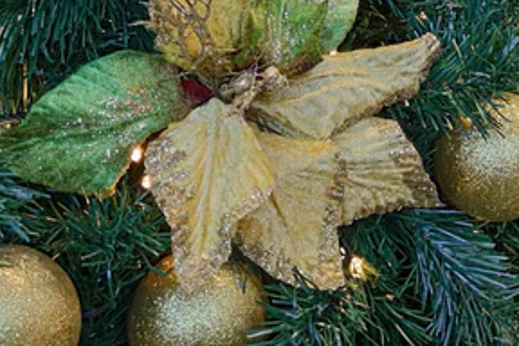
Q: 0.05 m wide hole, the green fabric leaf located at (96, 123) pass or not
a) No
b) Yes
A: a
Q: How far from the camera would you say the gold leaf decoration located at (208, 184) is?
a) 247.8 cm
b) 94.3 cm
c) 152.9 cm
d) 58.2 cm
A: b
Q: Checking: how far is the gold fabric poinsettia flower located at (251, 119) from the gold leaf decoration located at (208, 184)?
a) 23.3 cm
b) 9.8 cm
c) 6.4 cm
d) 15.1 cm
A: b
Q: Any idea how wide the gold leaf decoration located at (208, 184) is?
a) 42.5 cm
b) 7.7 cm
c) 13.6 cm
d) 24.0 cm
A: b
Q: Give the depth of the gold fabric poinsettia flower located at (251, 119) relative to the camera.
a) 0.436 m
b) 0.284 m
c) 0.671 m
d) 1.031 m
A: d
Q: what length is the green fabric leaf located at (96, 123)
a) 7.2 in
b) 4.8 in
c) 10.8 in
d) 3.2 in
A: b
